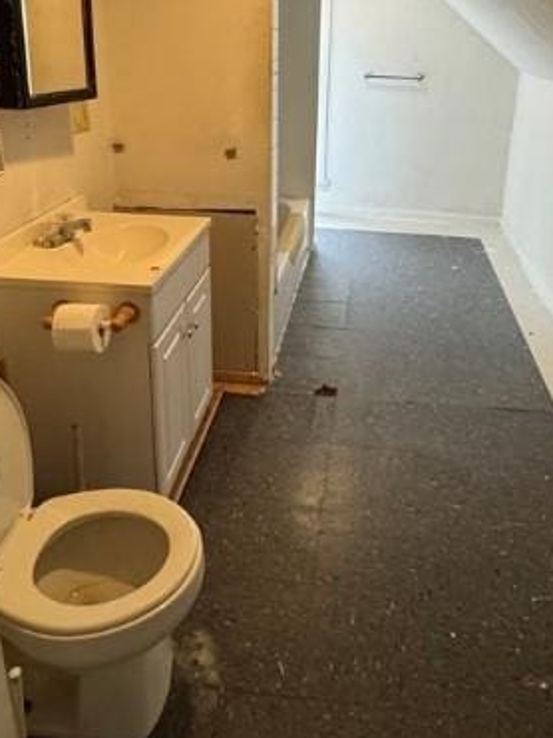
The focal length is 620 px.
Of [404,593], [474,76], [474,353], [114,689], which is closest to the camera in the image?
[114,689]

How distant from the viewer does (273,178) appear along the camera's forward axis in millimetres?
2357

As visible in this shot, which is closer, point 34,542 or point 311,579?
point 34,542

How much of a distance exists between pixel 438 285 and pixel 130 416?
234 cm

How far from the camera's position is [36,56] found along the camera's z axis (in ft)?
5.42

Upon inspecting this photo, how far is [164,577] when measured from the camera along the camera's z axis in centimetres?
139

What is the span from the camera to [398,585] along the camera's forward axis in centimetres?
191

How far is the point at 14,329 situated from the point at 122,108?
1014 millimetres

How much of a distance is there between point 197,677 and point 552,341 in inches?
89.5

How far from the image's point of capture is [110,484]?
2009 millimetres

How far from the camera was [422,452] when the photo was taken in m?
2.38

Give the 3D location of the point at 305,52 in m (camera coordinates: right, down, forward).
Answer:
(0.16, -1.81, 3.20)

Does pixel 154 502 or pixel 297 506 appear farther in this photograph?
pixel 297 506

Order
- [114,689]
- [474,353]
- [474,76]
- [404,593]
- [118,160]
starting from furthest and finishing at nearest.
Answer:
[474,76] > [474,353] > [118,160] > [404,593] > [114,689]

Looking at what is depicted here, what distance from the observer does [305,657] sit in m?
1.74

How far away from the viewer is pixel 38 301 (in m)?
1.73

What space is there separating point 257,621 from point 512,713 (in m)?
0.64

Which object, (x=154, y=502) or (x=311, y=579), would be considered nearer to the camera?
(x=154, y=502)

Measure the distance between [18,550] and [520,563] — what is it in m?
1.36

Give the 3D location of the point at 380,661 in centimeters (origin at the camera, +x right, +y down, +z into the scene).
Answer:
(27, 68, 173)

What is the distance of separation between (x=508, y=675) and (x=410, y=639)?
24 centimetres

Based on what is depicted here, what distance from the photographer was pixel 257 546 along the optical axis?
2.04m

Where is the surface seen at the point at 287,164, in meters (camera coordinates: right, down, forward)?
(0.07, -1.28, 3.64)
